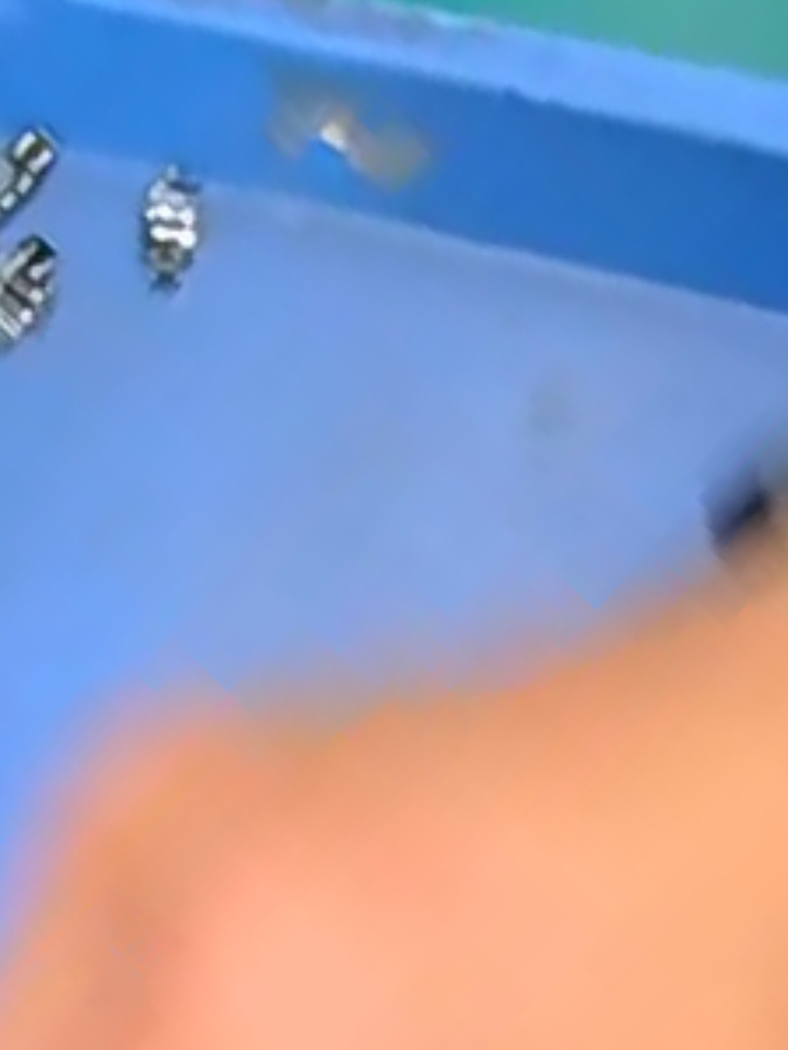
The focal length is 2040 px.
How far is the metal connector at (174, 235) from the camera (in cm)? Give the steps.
Endpoints: (171, 166), (171, 290)
Real size ~ 2.5 cm
Size in the image = 290 - 166 = 124 px
Distance = focal length * real size / size in the image = 2040 * 2.5 / 124 = 41.1 cm
